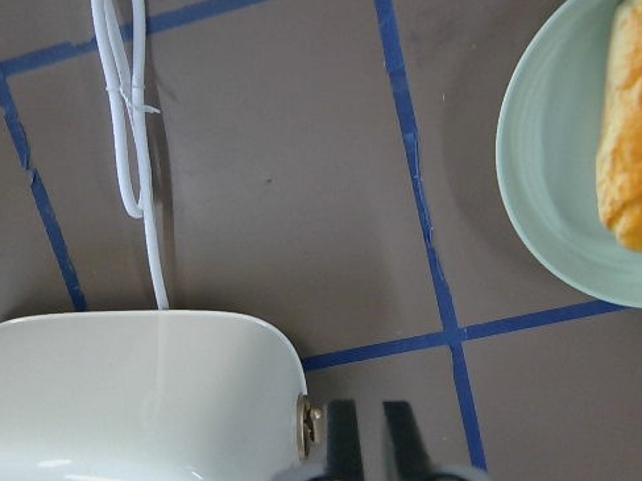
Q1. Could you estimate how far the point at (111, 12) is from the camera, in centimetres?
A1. approx. 35.8 cm

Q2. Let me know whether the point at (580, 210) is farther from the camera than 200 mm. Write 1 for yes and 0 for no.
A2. 1

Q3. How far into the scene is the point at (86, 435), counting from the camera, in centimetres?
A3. approx. 27.8 cm

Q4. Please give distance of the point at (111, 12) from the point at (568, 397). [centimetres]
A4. approx. 38.0 cm

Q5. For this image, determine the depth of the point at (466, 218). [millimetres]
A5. approx. 384 mm

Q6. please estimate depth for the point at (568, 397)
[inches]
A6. approx. 16.3 in

